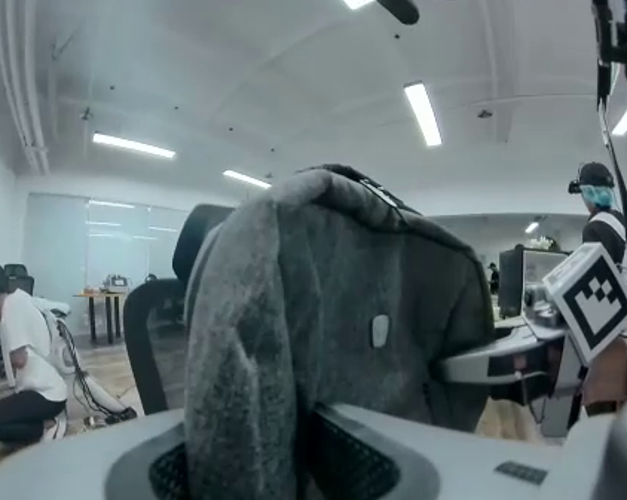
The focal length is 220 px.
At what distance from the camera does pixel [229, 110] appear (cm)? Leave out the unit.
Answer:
329.2
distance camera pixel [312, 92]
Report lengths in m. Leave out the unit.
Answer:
3.126
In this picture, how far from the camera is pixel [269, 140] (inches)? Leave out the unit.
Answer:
167.8
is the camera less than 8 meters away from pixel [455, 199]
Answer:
Yes
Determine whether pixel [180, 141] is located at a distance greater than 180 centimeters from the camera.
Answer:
Yes
